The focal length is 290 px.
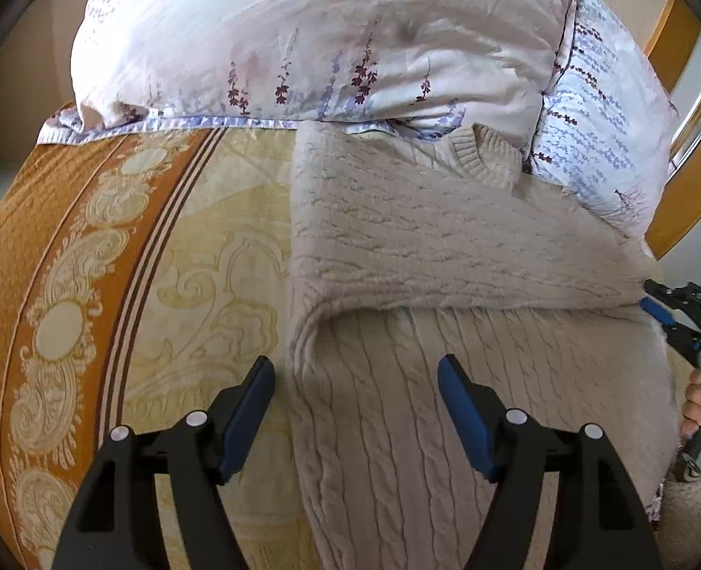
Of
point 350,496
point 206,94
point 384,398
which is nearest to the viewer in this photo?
point 350,496

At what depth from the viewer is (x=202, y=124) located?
0.690ft

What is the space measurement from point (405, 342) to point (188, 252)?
128 millimetres

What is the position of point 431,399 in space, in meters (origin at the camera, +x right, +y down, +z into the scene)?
(0.039, 0.055, 0.127)

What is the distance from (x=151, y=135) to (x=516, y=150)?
369 mm

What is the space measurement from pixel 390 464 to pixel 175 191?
0.208m

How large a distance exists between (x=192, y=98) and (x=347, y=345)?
22.8 cm

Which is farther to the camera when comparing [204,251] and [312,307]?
[204,251]

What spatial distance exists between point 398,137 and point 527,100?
165 millimetres

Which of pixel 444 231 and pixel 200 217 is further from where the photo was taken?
pixel 444 231

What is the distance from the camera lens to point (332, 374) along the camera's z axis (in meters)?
0.119

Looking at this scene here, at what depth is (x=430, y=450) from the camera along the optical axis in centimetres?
11.3

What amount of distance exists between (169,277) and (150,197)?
0.075 metres

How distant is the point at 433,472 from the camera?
0.354 feet

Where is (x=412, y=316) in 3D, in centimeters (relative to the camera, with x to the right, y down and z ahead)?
(3.3, 1.7, 14.9)

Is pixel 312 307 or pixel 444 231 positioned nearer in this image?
pixel 312 307

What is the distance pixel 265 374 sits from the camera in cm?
10.3

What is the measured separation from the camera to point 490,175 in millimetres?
239

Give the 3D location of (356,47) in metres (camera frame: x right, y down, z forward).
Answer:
(0.003, -0.184, 0.168)

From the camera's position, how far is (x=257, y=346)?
127 mm

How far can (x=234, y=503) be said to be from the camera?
8.7cm

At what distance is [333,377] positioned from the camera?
0.119m

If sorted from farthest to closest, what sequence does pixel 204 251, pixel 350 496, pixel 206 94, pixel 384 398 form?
pixel 206 94
pixel 204 251
pixel 384 398
pixel 350 496
